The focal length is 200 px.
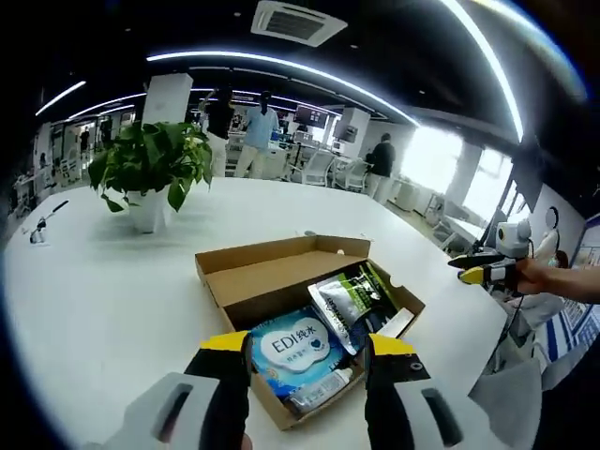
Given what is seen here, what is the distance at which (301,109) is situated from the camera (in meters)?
2.66

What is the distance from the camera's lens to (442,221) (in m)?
2.12

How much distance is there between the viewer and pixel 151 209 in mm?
369

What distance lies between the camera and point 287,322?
28.0 centimetres

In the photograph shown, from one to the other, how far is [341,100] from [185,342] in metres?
6.20

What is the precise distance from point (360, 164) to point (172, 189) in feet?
10.27

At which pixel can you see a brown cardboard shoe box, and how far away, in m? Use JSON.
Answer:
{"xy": [281, 281], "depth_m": 0.285}

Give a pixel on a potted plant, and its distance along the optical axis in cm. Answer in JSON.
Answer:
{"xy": [155, 169], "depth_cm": 30.6}

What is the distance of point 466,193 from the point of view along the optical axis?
3.25 m

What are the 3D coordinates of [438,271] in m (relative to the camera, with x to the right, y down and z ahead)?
(0.481, 0.104, 0.619)

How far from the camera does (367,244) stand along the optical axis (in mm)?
397

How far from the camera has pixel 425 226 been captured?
3.61 metres

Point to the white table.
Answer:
[112,300]

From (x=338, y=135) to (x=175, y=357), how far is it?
3.79 m

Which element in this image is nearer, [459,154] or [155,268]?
[155,268]

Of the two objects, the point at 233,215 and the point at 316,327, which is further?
the point at 233,215

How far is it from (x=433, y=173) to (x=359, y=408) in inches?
200.46

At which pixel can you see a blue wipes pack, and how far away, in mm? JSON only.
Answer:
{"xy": [295, 349], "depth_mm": 244}

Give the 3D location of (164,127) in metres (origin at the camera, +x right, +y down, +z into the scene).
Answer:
(-0.300, -0.242, 0.273)

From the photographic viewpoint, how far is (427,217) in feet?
13.31

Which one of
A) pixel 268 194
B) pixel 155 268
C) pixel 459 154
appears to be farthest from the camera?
pixel 459 154
